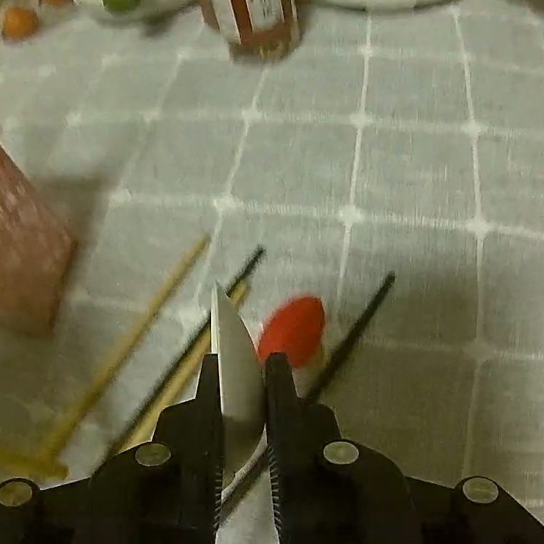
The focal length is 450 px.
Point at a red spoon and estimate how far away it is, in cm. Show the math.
Pixel: (292, 320)
Edges: (264, 322), (322, 337)
Size in the image = √((322 − 264)² + (337 − 322)²) = 60 px
Physical size ≈ 2.8 cm
Distance = focal length × physical size / size in the image = 450 × 2.8 / 60 = 21.0 cm
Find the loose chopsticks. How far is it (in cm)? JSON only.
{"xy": [127, 352], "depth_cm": 22.6}
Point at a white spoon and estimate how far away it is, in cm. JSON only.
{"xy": [234, 361], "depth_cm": 11.3}
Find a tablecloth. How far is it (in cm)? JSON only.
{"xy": [465, 212], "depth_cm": 22.4}
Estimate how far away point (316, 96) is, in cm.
28.7
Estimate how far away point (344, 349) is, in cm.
20.5
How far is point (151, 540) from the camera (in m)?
0.06
